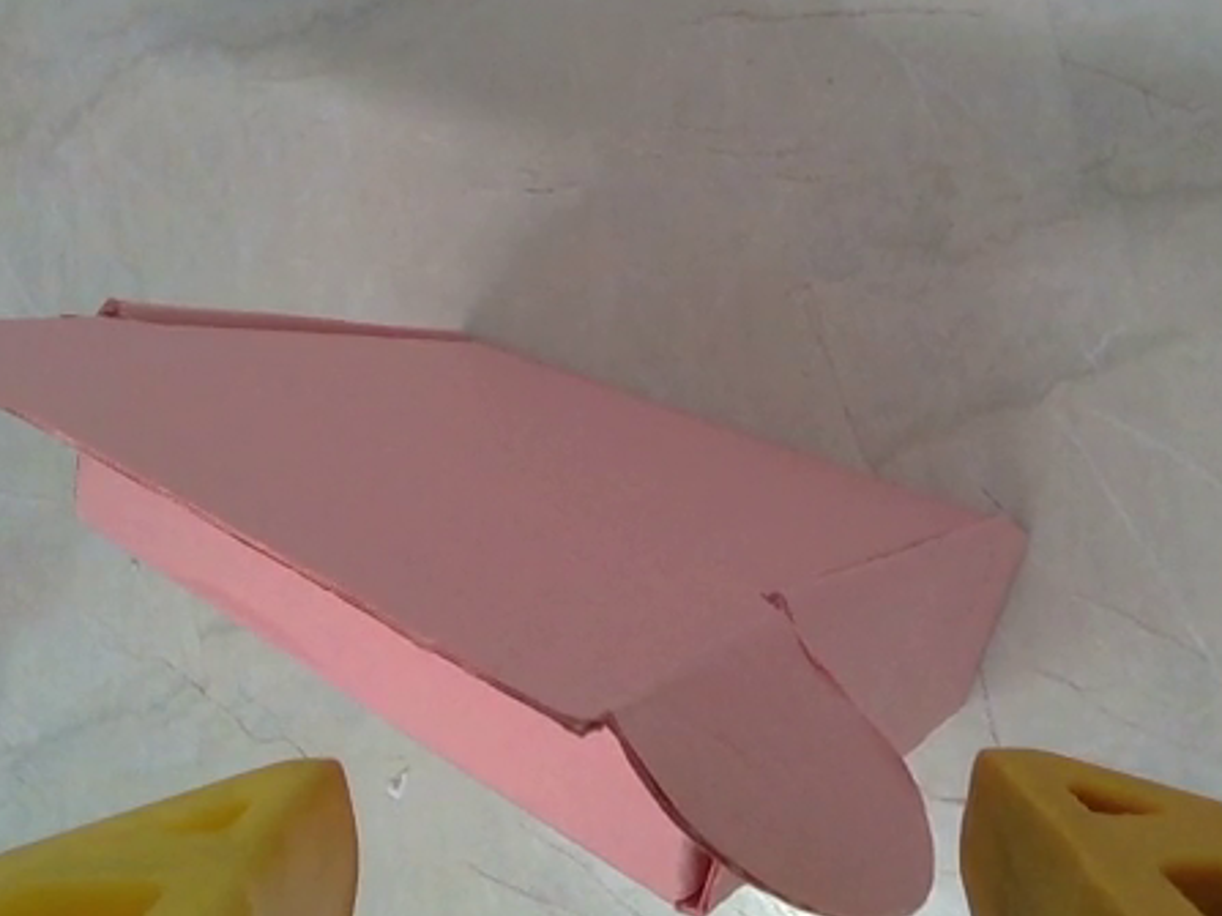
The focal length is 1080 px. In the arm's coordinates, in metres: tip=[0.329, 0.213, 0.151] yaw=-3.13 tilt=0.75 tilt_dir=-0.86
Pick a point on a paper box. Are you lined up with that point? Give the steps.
Paper box: at (684, 632)
Where the gripper would land if lowered straight down: (1011, 640)
Error right in the picture ≈ -0.005 m
Error up in the picture ≈ 0.014 m
Picture right, in the arm's axes = (cos(yaw), sin(yaw)) = (cos(-3.13), sin(-3.13)) = (-1.000, -0.012)
Picture up, in the arm's axes = (-sin(yaw), cos(yaw)) = (0.012, -1.000)
Move = error right × picture right + error up × picture up = -0.005 × (-1.000, -0.012) + 0.014 × (0.012, -1.000) = (0.005, -0.014) m
New position = tip + move = (0.329, 0.213) + (0.005, -0.014) = (0.334, 0.199) m
Length of the move = √(0.005² + (-0.014)²) = 0.015 m
Lined up (within 0.02 m)? 0.015 < 0.02, so yes
